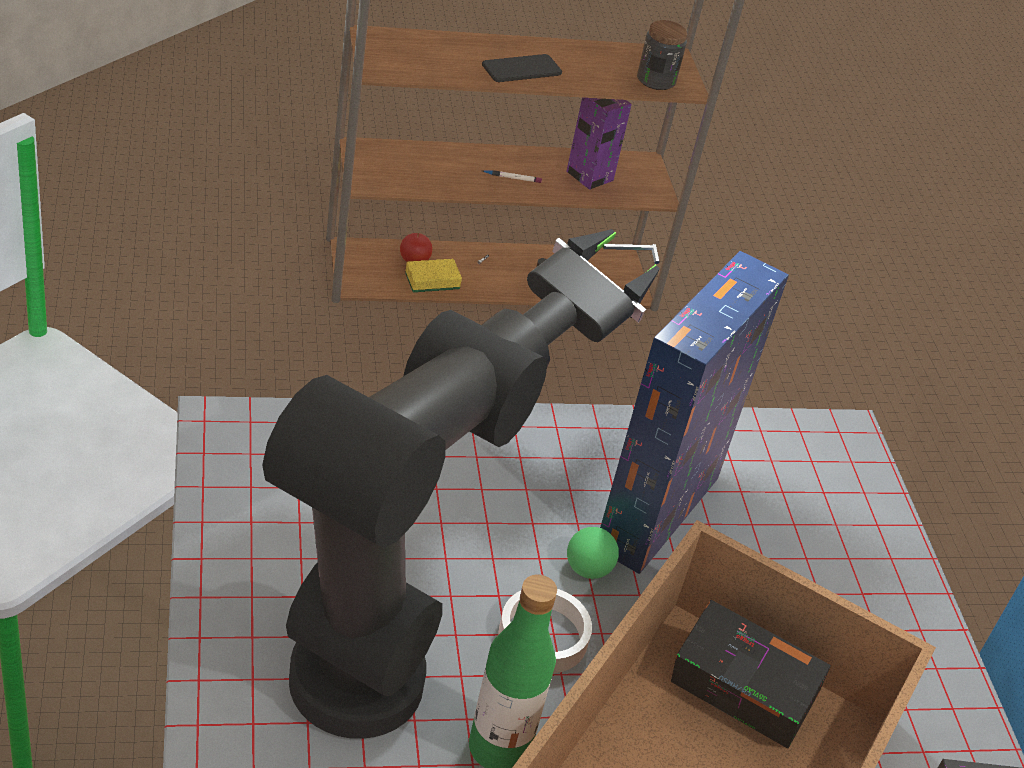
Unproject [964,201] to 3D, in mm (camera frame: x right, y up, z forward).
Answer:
(1185, 478, 3969)

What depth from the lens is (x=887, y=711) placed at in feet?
4.975

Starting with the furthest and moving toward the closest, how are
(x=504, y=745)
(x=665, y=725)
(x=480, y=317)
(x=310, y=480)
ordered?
(x=480, y=317) → (x=665, y=725) → (x=504, y=745) → (x=310, y=480)

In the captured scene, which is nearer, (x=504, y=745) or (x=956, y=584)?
(x=504, y=745)

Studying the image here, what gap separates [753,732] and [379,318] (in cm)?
190.5

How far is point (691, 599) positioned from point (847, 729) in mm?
202

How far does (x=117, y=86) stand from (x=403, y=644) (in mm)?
2745

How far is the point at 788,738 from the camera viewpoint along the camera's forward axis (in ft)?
4.802

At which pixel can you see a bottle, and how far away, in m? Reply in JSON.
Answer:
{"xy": [516, 679], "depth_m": 1.323}

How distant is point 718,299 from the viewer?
1.503 metres

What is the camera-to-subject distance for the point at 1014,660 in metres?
2.206

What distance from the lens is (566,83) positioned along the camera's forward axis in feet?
9.955

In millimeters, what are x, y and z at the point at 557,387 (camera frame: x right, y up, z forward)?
(95, -7, 3180)

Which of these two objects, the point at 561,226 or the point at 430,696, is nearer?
the point at 430,696

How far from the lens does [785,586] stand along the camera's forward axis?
1500 mm

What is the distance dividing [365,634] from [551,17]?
3289 millimetres

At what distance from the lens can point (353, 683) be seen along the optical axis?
1.402 m

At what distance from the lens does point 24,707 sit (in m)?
2.159
